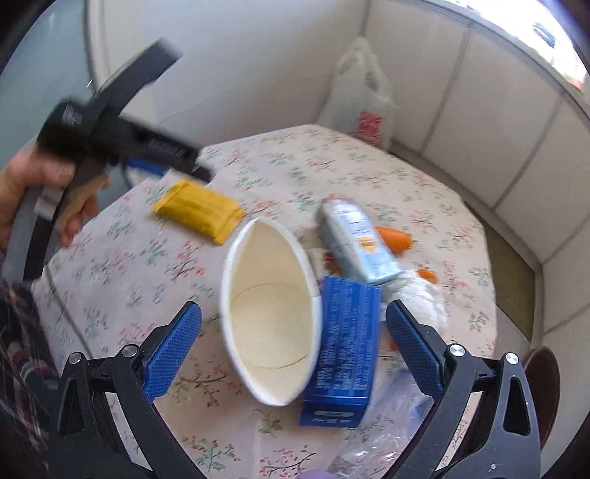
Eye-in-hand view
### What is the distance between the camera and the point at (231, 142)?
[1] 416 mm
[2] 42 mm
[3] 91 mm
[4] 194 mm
1

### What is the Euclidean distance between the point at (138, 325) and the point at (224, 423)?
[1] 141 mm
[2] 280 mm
1

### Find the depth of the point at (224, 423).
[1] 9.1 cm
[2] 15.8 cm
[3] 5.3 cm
2

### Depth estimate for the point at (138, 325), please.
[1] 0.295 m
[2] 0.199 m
2

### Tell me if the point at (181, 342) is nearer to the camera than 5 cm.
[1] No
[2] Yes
1

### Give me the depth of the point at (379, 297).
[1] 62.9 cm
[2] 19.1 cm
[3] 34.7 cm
2

